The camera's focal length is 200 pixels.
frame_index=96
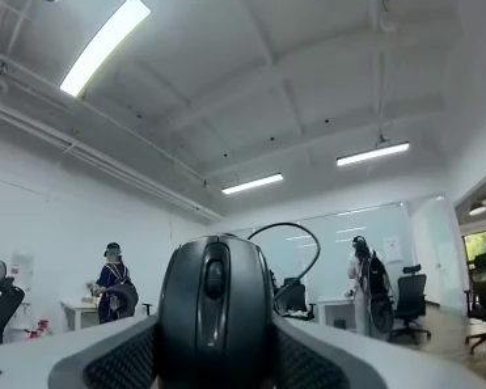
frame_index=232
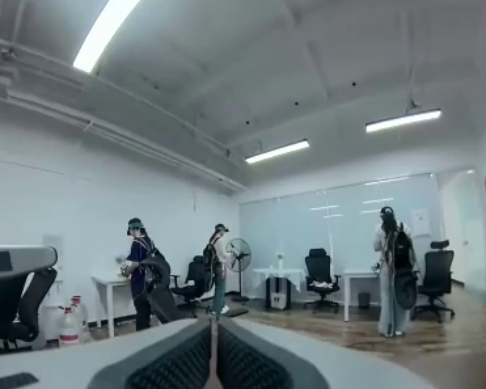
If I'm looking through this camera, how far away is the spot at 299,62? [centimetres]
The camera is 270 centimeters from the spot at 299,62.

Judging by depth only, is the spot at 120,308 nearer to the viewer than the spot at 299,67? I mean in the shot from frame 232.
yep

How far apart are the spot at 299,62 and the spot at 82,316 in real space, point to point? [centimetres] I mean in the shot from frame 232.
Straight line: 434 centimeters.

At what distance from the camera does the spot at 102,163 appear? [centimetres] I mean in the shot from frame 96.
Roughly 244 centimeters.

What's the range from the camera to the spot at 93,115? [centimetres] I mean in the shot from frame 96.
The camera is 246 centimeters from the spot at 93,115.

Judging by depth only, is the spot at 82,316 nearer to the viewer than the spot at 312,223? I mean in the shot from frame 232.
yep

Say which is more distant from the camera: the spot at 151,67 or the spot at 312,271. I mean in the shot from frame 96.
The spot at 312,271 lies farther out.

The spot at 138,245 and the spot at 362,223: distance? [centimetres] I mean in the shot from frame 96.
Somewhere around 420 centimeters.

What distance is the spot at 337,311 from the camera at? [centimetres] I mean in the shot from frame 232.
283 centimeters from the camera.

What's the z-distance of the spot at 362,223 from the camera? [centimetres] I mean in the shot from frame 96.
I'd estimate 359 centimeters.

